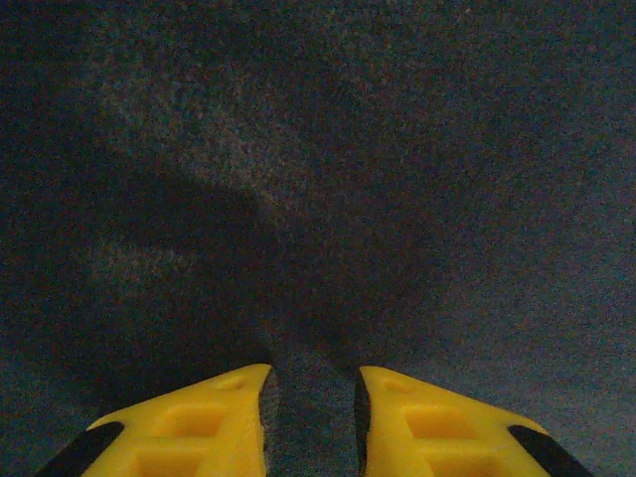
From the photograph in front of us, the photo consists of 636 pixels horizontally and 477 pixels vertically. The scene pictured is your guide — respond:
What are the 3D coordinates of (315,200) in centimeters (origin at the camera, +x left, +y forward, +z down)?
(-0.1, 7.7, -0.8)

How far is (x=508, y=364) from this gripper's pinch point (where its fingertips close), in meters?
0.05

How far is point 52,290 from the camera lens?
0.07m

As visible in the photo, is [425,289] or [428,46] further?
[425,289]

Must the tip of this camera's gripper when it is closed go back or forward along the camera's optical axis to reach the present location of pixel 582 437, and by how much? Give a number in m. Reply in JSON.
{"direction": "forward", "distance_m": 0.033}

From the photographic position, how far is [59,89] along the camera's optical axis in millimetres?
62

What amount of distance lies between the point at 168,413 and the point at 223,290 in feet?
0.08

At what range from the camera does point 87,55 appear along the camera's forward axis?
0.06 m

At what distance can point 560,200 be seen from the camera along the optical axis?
87 millimetres

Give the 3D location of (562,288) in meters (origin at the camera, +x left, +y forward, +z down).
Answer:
(-0.064, 0.099, 0.012)

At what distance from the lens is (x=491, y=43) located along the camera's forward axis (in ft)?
0.23

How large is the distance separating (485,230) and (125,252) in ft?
0.25

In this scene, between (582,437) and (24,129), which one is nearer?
(24,129)

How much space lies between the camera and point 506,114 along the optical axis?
0.251 feet

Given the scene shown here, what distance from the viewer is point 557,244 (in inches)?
3.64

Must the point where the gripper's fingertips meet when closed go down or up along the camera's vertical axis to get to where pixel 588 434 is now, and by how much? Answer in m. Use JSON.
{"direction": "down", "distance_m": 0.029}

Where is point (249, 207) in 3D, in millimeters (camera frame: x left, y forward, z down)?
(12, 75, -7)

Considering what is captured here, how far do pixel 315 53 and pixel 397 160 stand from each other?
0.03 m

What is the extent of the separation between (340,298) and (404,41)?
53 millimetres

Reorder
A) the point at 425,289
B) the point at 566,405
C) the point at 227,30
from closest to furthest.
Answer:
the point at 227,30 → the point at 425,289 → the point at 566,405

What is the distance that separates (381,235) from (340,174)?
16 mm

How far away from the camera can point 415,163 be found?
0.08 meters

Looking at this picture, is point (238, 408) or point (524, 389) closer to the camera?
point (238, 408)

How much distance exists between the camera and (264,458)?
8.5cm

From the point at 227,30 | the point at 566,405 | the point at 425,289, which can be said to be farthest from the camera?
the point at 566,405

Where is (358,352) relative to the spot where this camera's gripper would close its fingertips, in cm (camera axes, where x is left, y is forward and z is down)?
(-1.1, 0.1, -0.7)
